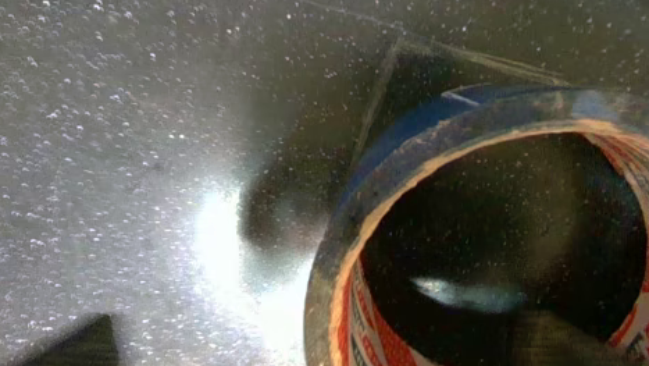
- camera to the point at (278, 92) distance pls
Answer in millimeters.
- 123 millimeters
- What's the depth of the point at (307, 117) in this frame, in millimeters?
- 123 millimeters
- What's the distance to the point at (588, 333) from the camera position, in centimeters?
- 12.0 centimeters
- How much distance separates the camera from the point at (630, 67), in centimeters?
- 10.7 centimeters
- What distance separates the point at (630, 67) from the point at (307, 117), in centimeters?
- 8.0 centimeters
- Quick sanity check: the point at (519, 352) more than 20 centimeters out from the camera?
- nope
